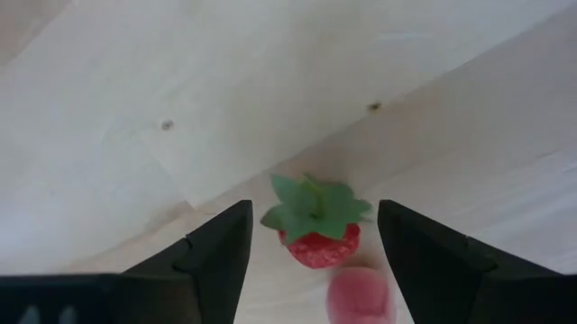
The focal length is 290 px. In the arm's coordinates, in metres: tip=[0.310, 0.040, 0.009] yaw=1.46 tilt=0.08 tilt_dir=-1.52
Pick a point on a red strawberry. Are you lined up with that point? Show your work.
Red strawberry: at (315, 230)
Going straight down, the gripper lands at: (317, 198)
Error right in the picture ≈ -0.001 m
Error up in the picture ≈ -0.012 m
Picture right, in the arm's axes = (cos(yaw), sin(yaw)) = (cos(1.46), sin(1.46)) = (0.111, 0.994)
Picture up, in the arm's axes = (-sin(yaw), cos(yaw)) = (-0.994, 0.111)
Move = error right * picture right + error up * picture up = -0.001 * (0.111, 0.994) + (-0.012) * (-0.994, 0.111) = (0.012, -0.002) m
Target = tip + move = (0.310, 0.040) + (0.012, -0.002) = (0.322, 0.038) m
Length of the move = sqrt(0.012^2 + (-0.002)^2) = 0.012 m
Lined up (within 0.02 m)? 0.012 < 0.02, so yes
